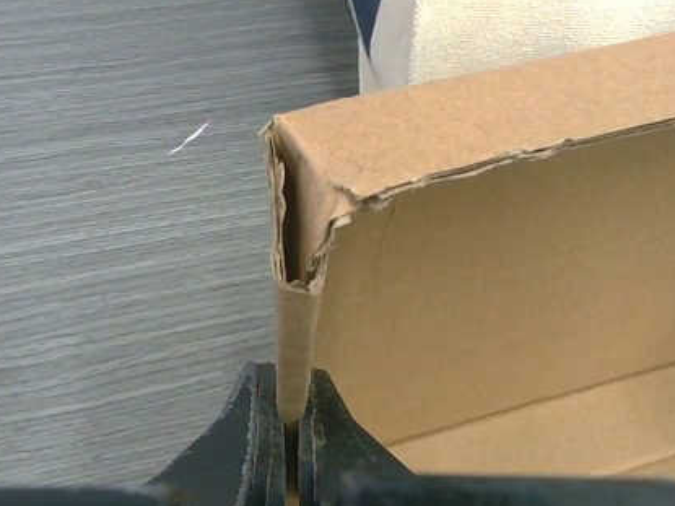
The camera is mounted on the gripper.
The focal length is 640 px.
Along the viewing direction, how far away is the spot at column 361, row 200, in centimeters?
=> 9.0 centimeters.
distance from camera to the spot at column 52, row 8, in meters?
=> 0.313 meters.
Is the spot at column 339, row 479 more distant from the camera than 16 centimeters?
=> No.
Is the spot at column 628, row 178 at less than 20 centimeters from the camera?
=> Yes.
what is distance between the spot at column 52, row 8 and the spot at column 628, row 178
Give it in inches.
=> 11.2 inches.
